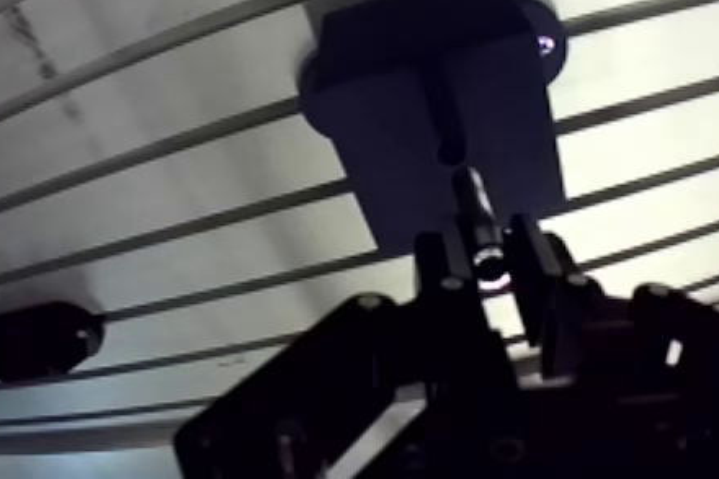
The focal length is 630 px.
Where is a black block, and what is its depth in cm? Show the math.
Location: (389, 110)
Endpoints: (330, 140), (548, 84)
Apparent size = sqrt((548 - 330)^2 + (140 - 84)^2) = 225 px
Real size: about 7.5 cm
Distance = focal length * real size / apparent size = 630 * 7.5 / 225 = 21.0 cm
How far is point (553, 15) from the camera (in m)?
0.253
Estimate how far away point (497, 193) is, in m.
0.226
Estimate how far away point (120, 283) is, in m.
0.348
